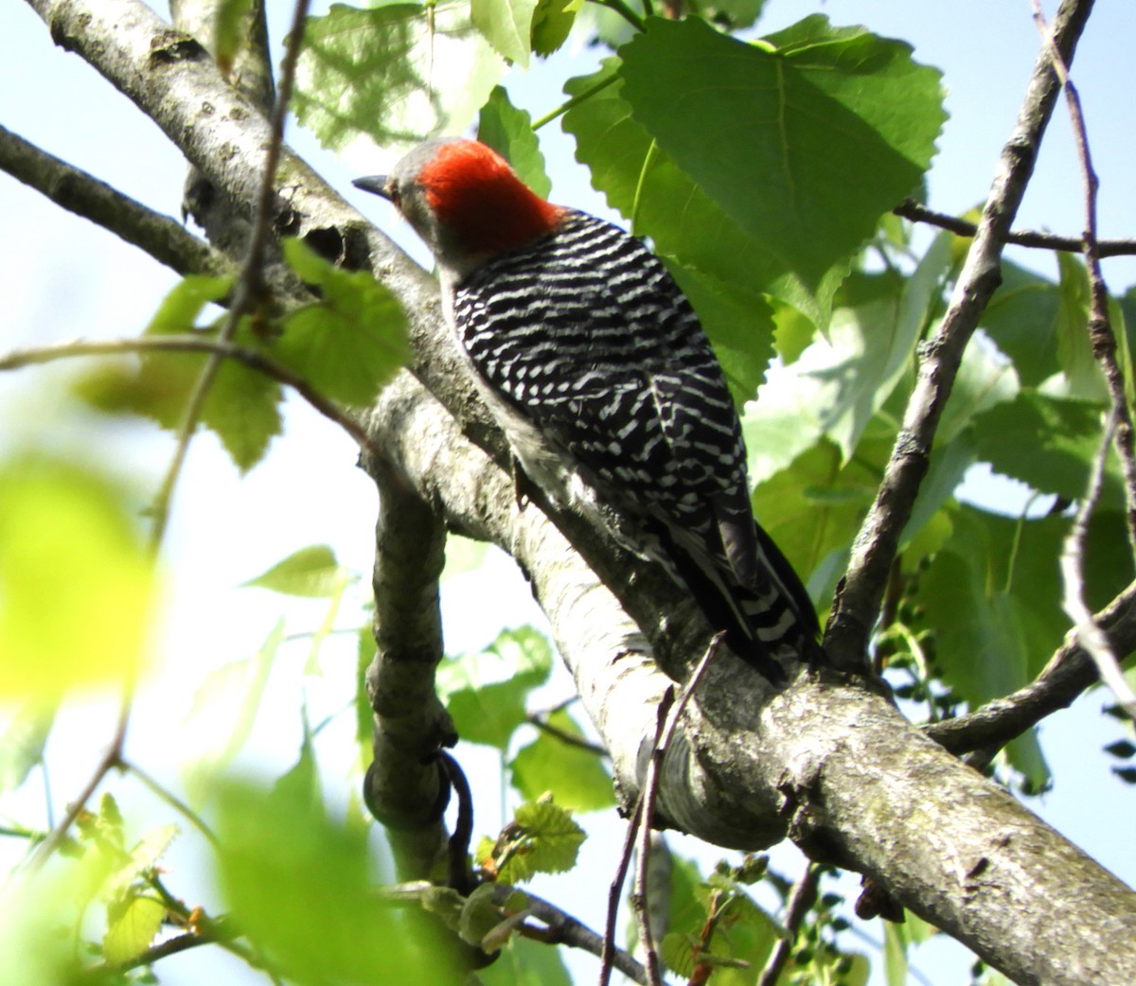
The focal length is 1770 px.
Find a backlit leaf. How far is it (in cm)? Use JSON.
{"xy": [342, 330], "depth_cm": 52.5}
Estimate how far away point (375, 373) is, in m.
0.530
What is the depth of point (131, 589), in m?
0.430
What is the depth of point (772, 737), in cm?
67.9
